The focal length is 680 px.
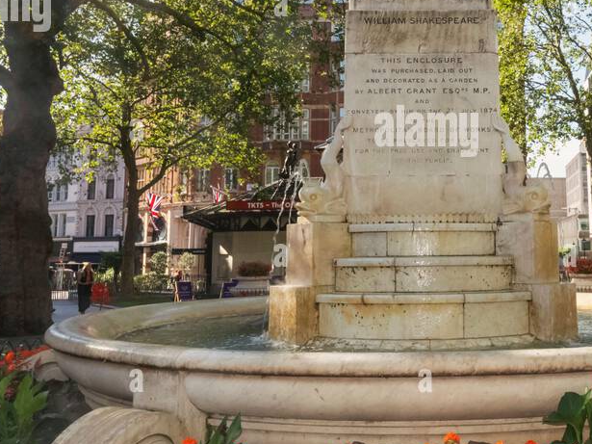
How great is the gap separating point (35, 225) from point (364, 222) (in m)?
11.4

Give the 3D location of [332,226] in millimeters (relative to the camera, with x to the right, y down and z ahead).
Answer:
(445, 48, 7888)

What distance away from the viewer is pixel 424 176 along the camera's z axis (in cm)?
817

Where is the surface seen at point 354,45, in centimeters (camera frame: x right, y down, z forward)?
(75, -224, 850)

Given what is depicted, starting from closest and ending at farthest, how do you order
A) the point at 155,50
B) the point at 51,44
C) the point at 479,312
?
1. the point at 479,312
2. the point at 51,44
3. the point at 155,50

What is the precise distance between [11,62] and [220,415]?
14528mm

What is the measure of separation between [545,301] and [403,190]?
2.19m

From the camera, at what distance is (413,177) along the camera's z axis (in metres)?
8.19

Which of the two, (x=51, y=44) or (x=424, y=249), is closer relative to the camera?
(x=424, y=249)

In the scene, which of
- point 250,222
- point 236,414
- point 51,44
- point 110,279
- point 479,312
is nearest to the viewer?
point 236,414

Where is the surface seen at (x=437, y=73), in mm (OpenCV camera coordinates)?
(1768, -1859, 8239)

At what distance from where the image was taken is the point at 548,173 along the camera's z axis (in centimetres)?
798

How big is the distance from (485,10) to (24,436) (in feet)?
21.7

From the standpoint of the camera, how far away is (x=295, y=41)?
20.2 meters

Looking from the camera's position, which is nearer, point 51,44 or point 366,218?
point 366,218

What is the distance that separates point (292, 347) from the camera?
722cm

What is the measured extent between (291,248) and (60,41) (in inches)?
465

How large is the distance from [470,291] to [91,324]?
4.62 meters

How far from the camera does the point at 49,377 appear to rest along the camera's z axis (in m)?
8.35

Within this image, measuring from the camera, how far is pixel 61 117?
33.5 m

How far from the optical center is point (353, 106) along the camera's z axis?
845 cm

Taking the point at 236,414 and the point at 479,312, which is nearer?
the point at 236,414

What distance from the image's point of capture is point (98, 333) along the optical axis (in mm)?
8819
